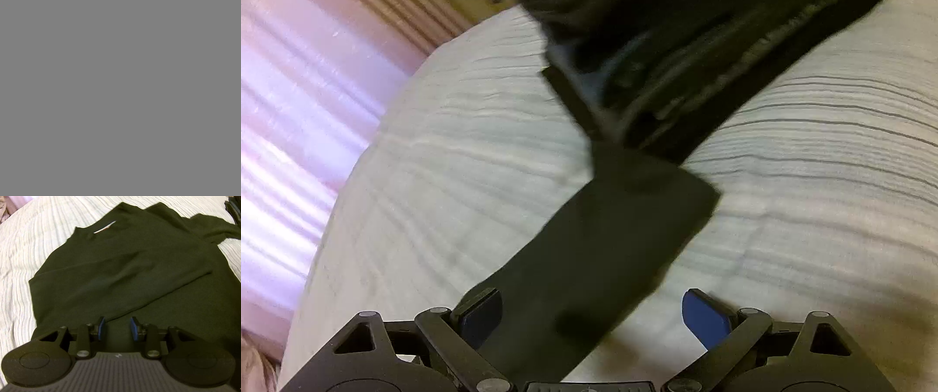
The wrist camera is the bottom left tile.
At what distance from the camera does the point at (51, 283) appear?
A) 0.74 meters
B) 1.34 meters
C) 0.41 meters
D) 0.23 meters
D
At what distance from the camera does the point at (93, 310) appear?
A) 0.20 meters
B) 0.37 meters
A
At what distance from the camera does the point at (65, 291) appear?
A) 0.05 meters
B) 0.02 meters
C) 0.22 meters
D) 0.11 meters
C
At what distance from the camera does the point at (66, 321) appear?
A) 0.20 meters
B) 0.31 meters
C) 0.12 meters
A
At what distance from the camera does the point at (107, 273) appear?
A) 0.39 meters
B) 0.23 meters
B
